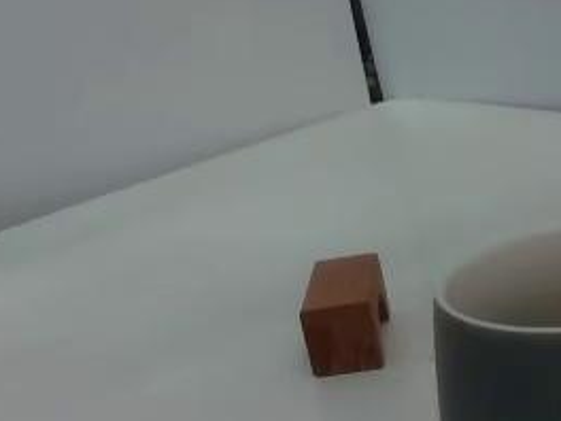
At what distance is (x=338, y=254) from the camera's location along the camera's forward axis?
2.248 feet

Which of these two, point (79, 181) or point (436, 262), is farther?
point (79, 181)

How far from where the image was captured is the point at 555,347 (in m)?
0.328

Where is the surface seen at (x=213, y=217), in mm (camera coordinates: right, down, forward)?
(-42, 5, 809)

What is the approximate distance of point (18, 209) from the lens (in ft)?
3.044

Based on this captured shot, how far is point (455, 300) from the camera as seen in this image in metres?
0.370

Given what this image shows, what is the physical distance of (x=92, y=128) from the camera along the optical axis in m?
0.940

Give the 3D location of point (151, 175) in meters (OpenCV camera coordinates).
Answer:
(-0.097, -0.026, 0.965)

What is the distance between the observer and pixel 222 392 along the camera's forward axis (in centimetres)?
54.5

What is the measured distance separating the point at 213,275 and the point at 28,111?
28.7 cm

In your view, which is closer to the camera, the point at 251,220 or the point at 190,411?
the point at 190,411

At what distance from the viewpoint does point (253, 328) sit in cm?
60.8

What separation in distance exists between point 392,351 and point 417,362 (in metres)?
0.017

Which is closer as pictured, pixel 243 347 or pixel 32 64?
pixel 243 347

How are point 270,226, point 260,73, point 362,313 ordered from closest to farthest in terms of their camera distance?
point 362,313 → point 270,226 → point 260,73

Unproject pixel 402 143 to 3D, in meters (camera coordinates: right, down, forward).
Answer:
(0.084, -0.046, 0.885)

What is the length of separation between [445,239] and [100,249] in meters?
0.231

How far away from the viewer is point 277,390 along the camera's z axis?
1.755 ft

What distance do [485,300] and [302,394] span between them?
0.160 meters

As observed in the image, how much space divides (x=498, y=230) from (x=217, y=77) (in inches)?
14.18

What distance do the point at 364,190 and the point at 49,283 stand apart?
19.9cm

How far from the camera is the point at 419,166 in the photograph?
0.820m

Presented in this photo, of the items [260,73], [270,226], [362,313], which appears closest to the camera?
[362,313]
